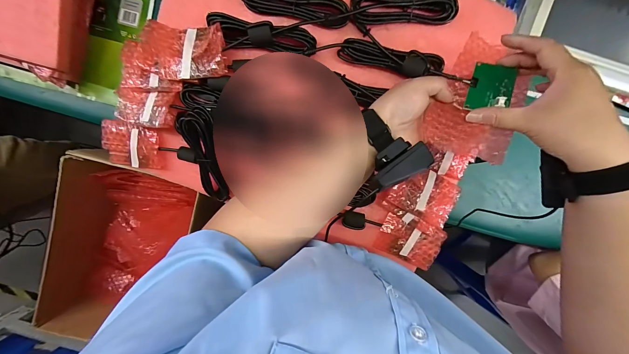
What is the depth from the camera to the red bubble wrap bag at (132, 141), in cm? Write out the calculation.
Opposite edges: (102, 146), (162, 159)
Real size across the view ~ 9.7 cm
Apparent size = sqrt((162 - 102)**2 + (159 - 146)**2) = 61 px
Focal length ~ 260 px
Depth = focal length * real size / apparent size = 260 * 9.7 / 61 = 41.3 cm
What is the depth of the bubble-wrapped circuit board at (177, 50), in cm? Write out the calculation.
Opposite edges: (137, 59), (226, 63)
Real size across the view ~ 12.0 cm
Apparent size = sqrt((226 - 137)**2 + (63 - 59)**2) = 89 px
Depth = focal length * real size / apparent size = 260 * 12.0 / 89 = 35.1 cm
